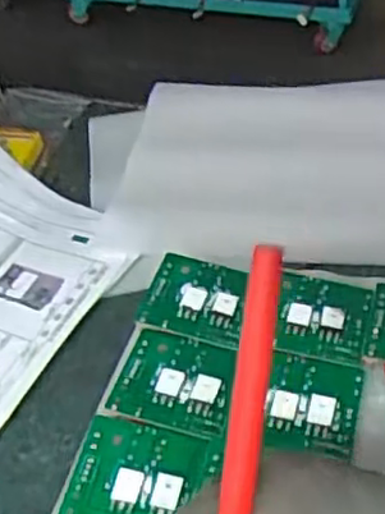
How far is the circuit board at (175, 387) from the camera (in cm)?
51.5
